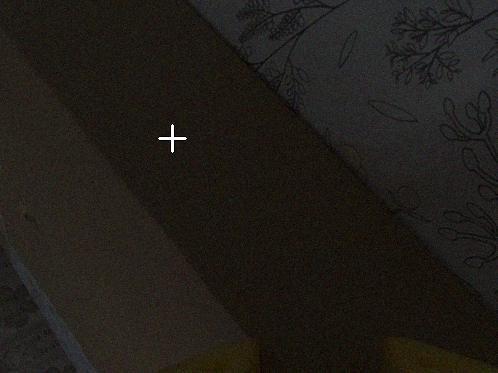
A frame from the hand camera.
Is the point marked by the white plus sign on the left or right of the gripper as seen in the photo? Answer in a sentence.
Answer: I'd say left.
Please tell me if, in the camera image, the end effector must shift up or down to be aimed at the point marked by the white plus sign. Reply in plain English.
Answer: Up, toward the point marked by the white plus sign.
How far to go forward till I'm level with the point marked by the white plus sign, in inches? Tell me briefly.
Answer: Approximately 1.4 in.
